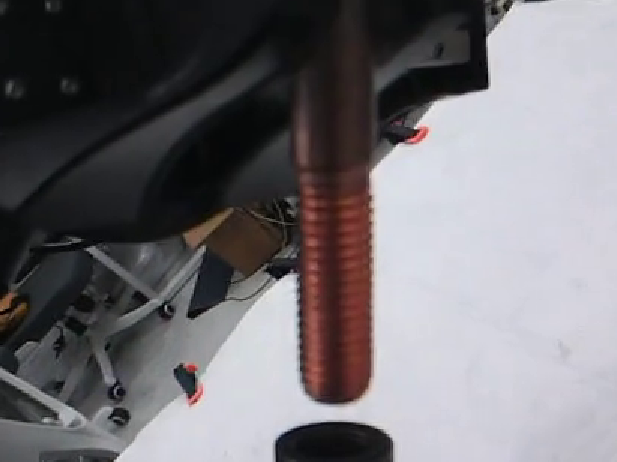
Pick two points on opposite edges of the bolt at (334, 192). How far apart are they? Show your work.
Actual span ≈ 4.5 cm
Edge pixels: (334, 27), (334, 402)
Apparent span = 402 - 27 = 375 px
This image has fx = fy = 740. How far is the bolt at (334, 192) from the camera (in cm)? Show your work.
Depth = focal length * actual span / apparent span = 740 * 4.5 / 375 = 8.9 cm
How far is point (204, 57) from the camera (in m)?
0.087
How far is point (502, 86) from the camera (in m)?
0.617
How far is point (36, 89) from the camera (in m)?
0.106
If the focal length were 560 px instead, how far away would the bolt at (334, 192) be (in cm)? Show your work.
Depth = focal length * actual span / apparent span = 560 * 4.5 / 375 = 6.7 cm
